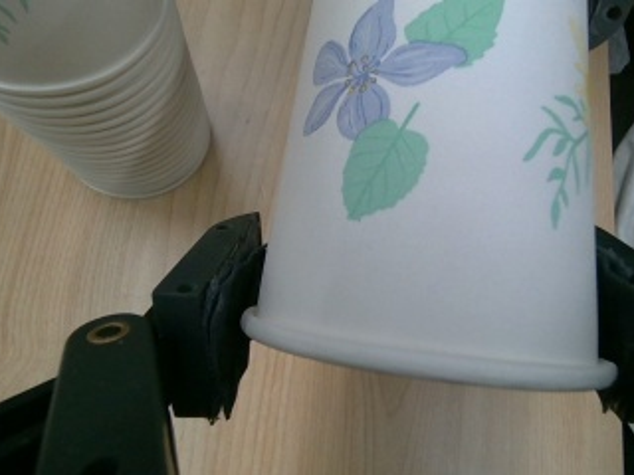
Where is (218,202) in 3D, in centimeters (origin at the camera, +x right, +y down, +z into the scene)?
(-4.9, -1.8, 22.6)

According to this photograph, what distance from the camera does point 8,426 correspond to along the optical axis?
66 millimetres

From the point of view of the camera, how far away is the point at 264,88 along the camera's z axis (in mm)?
243

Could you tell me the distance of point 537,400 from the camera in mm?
213

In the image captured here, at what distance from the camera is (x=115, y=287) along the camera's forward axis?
0.211 metres

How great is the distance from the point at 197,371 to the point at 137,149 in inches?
5.09

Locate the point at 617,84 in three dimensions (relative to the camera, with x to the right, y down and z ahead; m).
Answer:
(0.232, -0.119, 0.310)

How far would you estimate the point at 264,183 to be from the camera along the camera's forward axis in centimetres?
23.0

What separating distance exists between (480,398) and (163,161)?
0.190 metres

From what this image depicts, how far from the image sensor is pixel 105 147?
6.69 inches

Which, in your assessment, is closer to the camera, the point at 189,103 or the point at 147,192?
the point at 189,103

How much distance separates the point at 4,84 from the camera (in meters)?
0.131

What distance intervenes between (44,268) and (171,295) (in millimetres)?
174

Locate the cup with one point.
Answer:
[432, 198]

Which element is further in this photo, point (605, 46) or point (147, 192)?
point (605, 46)

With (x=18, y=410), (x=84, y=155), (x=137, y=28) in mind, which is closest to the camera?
(x=18, y=410)

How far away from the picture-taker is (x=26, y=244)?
0.213m

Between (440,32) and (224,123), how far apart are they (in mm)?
191
